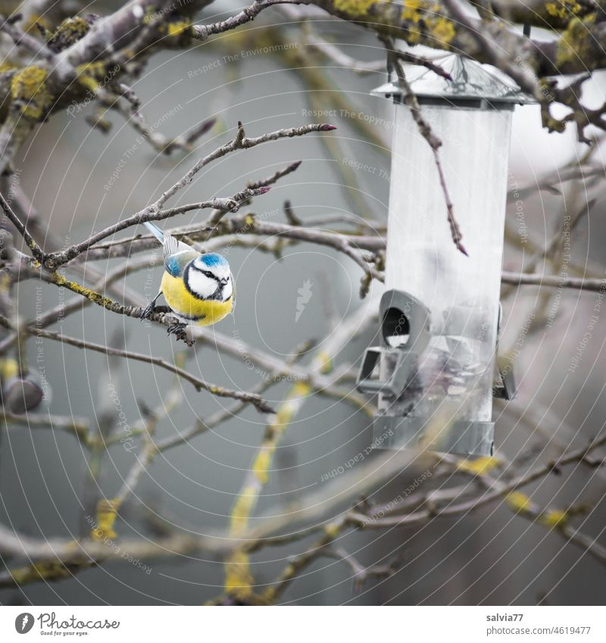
Operator: Does the gap between the lens and the metal feeder base exceed 270 millimetres? Answer yes or no.
Robot: Yes
Operator: How far is the metal feeder base at (x=437, y=442) from the feeder lid cap at (x=460, y=84)? Report lengths in mm. Digits only.
Robot: 232
Operator: Distance of the feeder lid cap at (x=460, y=84) from the lens? Report lengths in mm. Digits only.
Robot: 656
